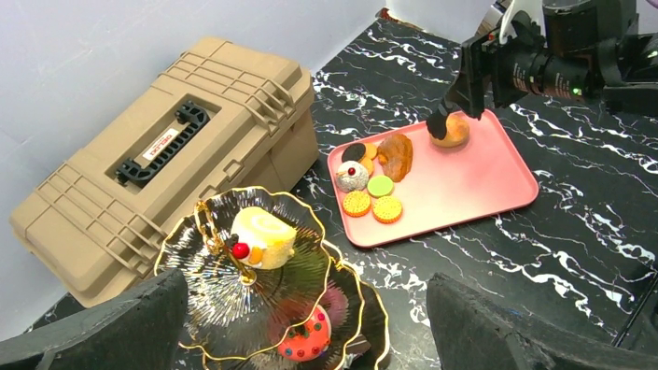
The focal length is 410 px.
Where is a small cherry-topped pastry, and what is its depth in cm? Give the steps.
Pixel: (303, 345)
Edge pixels: (286, 357), (329, 321)
Apparent span = √((329 - 286)² + (357 - 321)²) = 56 px
Actual span ≈ 5.9 cm
Distance = focal length × actual span / apparent span = 410 × 5.9 / 56 = 43.2 cm
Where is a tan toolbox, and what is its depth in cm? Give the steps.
Pixel: (213, 135)
Edge pixels: (62, 281), (298, 65)
Apparent span = √((298 - 62)² + (281 - 65)²) = 320 px
Actual span ≈ 42.3 cm
Distance = focal length × actual span / apparent span = 410 × 42.3 / 320 = 54.2 cm
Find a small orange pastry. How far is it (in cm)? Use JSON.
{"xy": [356, 205], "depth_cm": 67.3}
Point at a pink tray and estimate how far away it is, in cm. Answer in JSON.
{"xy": [469, 182], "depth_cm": 66.0}
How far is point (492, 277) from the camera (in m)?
0.575
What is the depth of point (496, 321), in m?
0.095
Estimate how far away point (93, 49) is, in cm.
60.3
